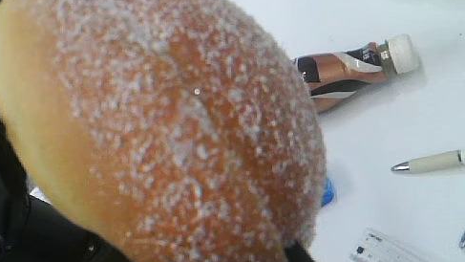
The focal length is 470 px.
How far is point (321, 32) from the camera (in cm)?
52.7
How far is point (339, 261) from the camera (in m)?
0.398
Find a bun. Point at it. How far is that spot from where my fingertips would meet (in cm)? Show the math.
Where the fingertips would meet: pixel (202, 244), depth: about 12.1 cm
Bun: pixel (158, 154), depth: about 8.2 cm
Forward = object depth - fingertip depth = 8.2 - 12.1 = -3.9 cm
Right of the fingertips: about -0.7 cm
Down from the fingertips: about -2.4 cm
Distance = sqrt(forward^2 + right^2 + down^2) = sqrt((-3.9)^2 + (-0.7)^2 + (-2.4)^2) = 4.6 cm
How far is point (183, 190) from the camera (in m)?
0.082
